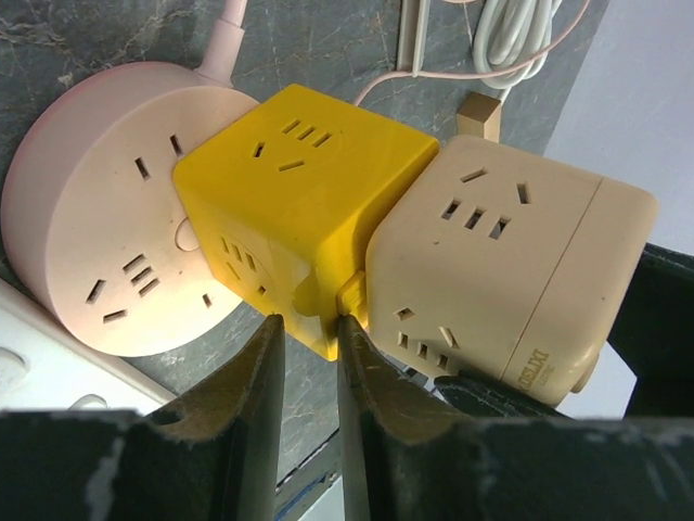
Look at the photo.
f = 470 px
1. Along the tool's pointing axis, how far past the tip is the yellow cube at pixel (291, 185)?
Approximately 1.9 cm.
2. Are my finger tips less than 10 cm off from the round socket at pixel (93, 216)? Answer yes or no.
Yes.
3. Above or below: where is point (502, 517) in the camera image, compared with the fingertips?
Below.
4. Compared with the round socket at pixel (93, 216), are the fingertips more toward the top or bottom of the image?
Bottom.
